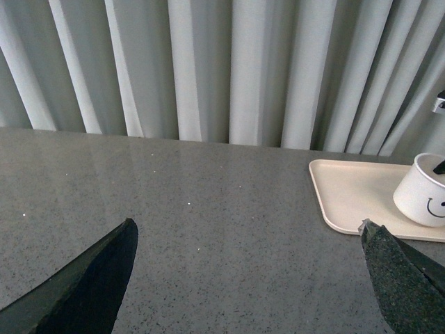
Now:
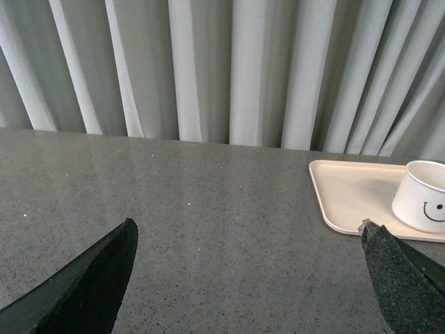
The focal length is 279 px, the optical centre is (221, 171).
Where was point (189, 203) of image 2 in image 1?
[189, 203]
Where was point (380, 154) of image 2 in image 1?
[380, 154]
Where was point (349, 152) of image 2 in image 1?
[349, 151]
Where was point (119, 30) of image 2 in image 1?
[119, 29]
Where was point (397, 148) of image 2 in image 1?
[397, 147]
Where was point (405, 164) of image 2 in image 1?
[405, 163]
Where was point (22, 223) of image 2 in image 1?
[21, 222]
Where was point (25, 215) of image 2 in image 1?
[24, 214]
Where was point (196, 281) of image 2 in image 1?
[196, 281]
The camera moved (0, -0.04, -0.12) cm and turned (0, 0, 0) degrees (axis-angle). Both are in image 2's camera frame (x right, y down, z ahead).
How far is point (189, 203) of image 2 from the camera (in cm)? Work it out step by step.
Same point in image 1: (189, 203)
Lens distortion: small
With the camera's turn undone = (189, 203) rotated by (0, 0, 0) degrees = (189, 203)
Shift in x = 189 - 189 = 0 px, too small to triangulate
Estimated depth ~ 48.7 cm
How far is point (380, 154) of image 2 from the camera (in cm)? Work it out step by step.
Same point in image 1: (380, 154)
Lens distortion: small
With the camera's turn undone = (380, 154) rotated by (0, 0, 0) degrees = (380, 154)
Shift in x = 380 - 380 = 0 px, too small to triangulate
Estimated depth ~ 65.8 cm
